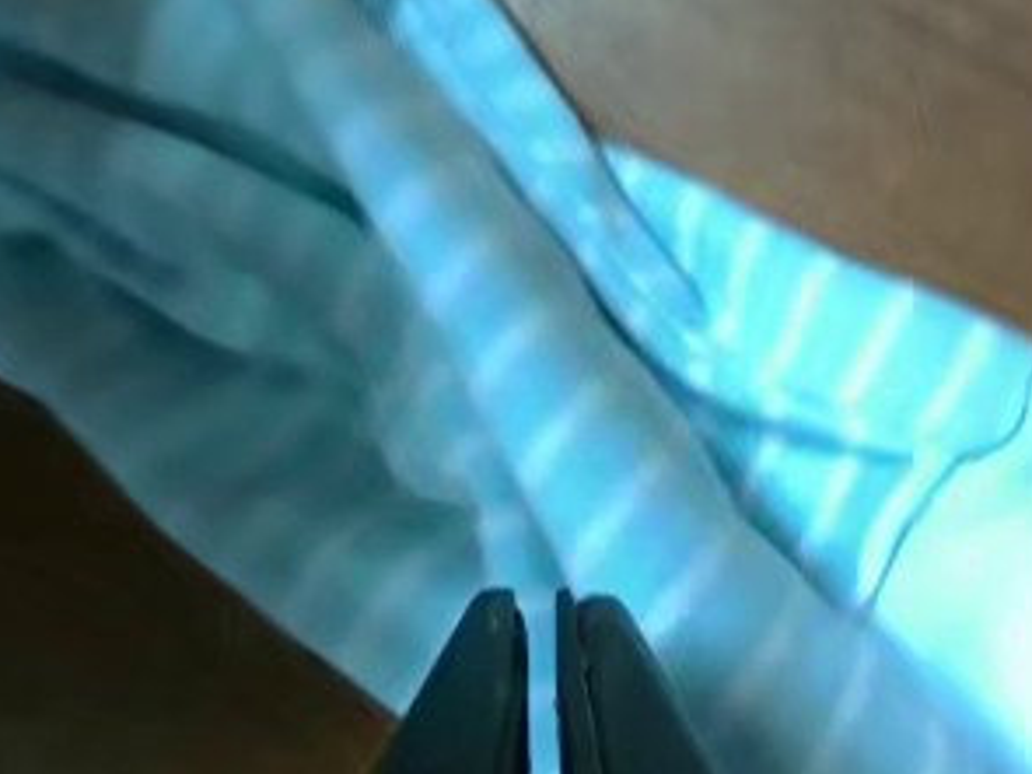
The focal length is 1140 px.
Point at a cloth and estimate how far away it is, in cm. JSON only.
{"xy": [442, 355], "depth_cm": 15.1}
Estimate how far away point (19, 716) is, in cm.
17.3
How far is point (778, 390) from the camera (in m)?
0.144
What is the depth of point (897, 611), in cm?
13.6
